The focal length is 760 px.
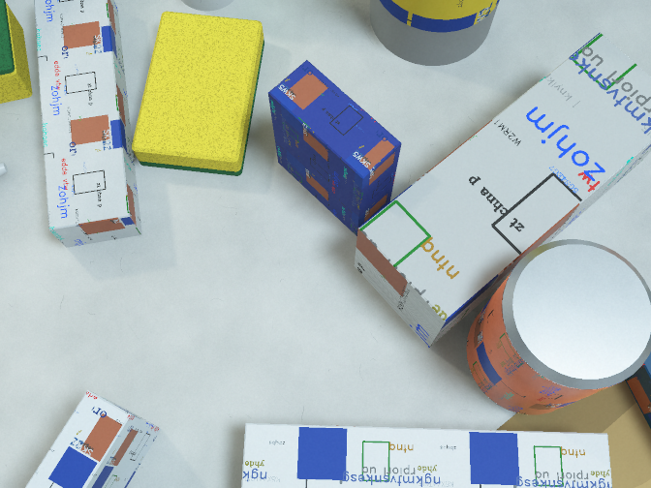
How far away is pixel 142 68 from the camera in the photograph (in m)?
0.533

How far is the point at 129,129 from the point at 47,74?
0.061 metres

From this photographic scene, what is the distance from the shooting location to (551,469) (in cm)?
40.6

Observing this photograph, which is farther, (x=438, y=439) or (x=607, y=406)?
(x=607, y=406)

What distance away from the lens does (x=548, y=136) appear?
1.431 feet

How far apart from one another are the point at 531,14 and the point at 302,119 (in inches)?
9.00

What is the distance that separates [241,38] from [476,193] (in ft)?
0.651

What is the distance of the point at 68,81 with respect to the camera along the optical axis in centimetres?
49.1

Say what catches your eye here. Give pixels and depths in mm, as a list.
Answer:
- sponge (200, 94): 498 mm
- box (332, 146): 411 mm

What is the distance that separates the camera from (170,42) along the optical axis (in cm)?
51.2

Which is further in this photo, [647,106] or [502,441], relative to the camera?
[647,106]

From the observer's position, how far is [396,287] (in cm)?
43.4

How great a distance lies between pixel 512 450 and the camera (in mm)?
410

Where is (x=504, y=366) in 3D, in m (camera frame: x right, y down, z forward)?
(0.091, 0.063, 0.389)

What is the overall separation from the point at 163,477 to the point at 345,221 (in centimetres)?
18.9

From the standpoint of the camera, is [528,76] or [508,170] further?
[528,76]

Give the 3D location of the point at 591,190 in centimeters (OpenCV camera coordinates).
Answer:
(14.9, -3.0, 42.5)

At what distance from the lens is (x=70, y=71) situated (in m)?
0.494
